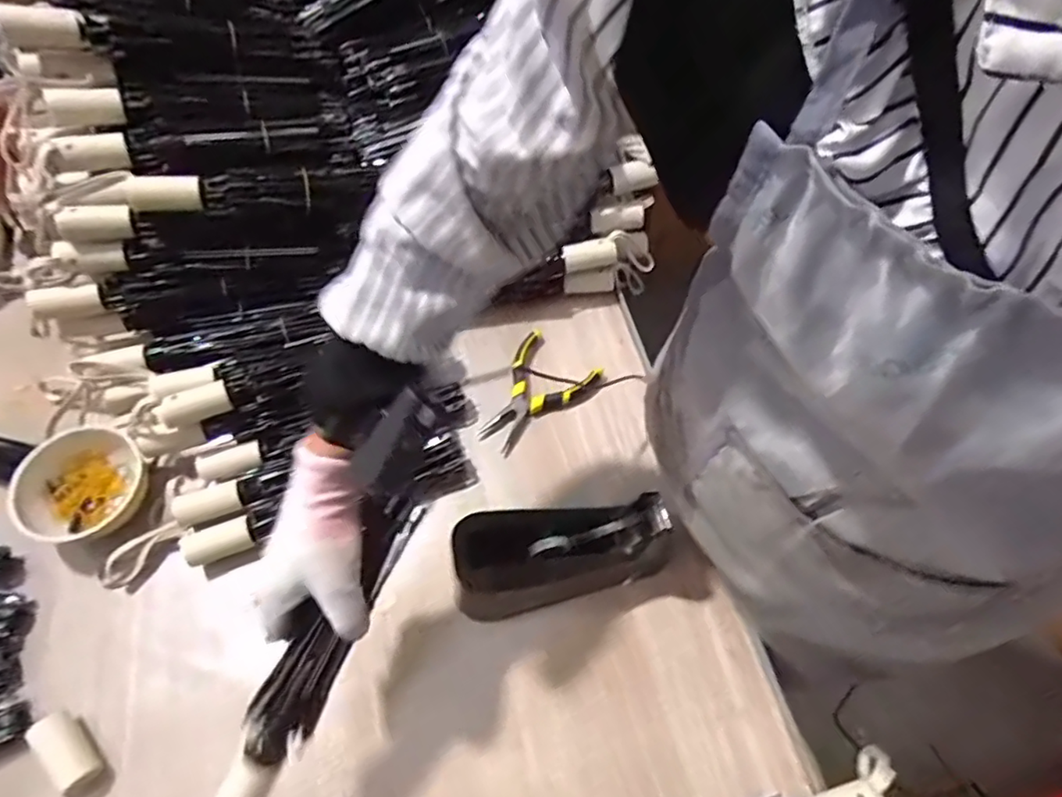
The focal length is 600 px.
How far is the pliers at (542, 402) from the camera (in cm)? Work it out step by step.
Edges: (542, 333), (478, 439)
True size across the line of sight: about 14.0 cm
Size in pixels = sqrt((542 - 478)^2 + (439 - 333)^2) = 124 px
Depth = focal length * true size / size in pixels = 600 * 14.0 / 124 = 67.7 cm
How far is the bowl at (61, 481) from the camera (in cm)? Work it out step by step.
Edges: (7, 486), (148, 486)
True size across the line of sight: about 13.9 cm
Size in pixels = 148 - 7 = 141 px
Depth = focal length * true size / size in pixels = 600 * 13.9 / 141 = 59.1 cm
